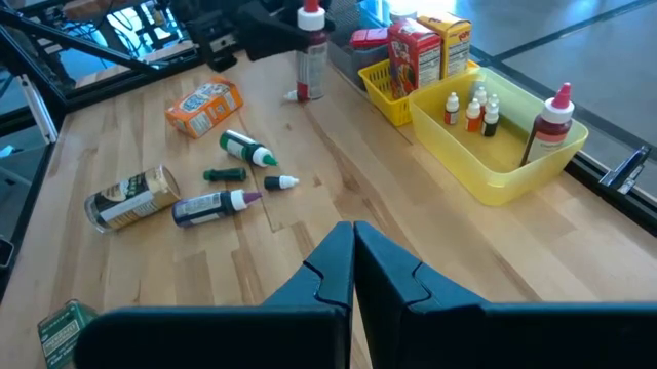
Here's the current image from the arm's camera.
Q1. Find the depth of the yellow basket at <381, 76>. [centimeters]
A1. 55

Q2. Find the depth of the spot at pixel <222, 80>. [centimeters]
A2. 63

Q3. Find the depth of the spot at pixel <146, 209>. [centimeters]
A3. 46

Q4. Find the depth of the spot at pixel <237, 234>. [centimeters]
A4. 44

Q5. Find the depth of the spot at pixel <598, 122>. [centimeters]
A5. 157

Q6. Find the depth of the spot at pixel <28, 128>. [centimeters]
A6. 76

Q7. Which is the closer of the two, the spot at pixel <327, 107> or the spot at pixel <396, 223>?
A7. spot at pixel <396, 223>

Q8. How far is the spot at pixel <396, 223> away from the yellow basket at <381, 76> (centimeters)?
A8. 27

